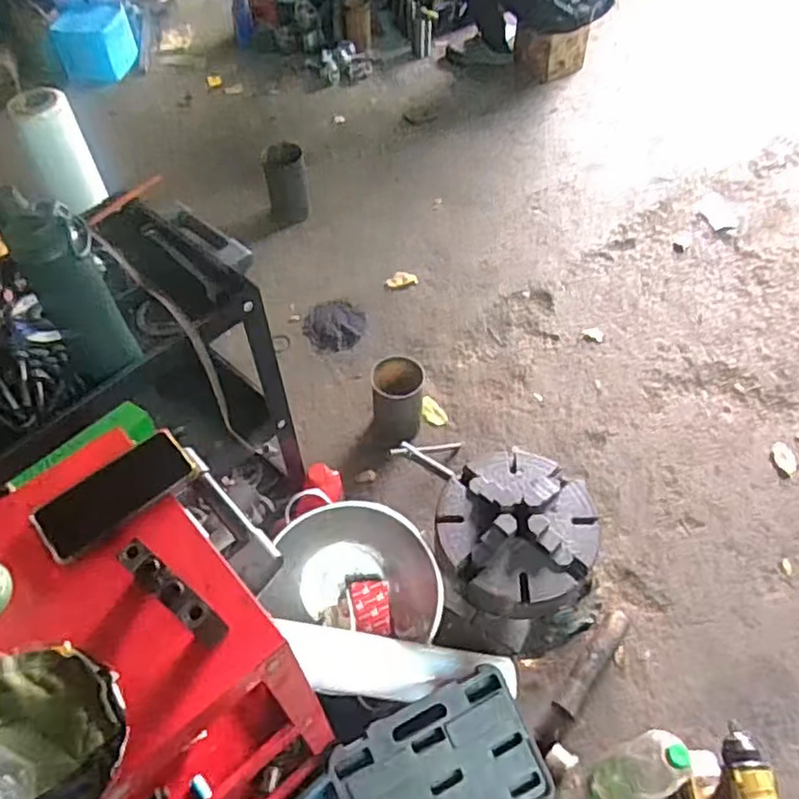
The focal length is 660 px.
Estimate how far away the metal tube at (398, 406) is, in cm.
155.4
